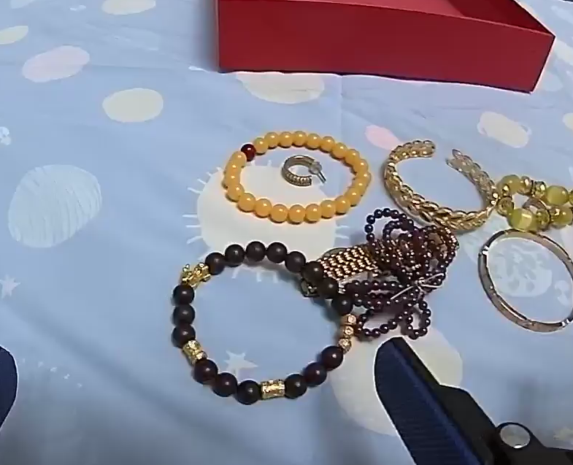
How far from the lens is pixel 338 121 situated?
0.784 ft

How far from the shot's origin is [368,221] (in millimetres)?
181

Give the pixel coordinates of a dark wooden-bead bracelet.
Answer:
(257, 320)

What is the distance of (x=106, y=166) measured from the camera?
199 millimetres

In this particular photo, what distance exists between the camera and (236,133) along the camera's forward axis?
223mm

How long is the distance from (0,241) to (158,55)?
0.163 metres

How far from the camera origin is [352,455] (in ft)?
0.440

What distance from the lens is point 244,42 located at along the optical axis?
0.245 meters

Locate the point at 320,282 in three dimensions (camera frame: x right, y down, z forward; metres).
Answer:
(0.013, 0.019, 0.168)

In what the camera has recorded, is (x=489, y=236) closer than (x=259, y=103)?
Yes

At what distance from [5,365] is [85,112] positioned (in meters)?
0.168

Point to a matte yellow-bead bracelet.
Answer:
[296,186]

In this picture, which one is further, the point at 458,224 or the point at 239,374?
the point at 458,224

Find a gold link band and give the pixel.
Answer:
(345, 260)

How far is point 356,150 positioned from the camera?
226 mm

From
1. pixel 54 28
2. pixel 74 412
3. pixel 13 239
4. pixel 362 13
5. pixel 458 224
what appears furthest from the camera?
pixel 54 28

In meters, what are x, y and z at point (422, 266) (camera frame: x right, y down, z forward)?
(0.055, 0.014, 0.174)

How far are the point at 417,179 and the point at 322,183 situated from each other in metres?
0.050

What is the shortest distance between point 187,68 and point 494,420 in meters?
0.246

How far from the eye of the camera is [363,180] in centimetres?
20.7
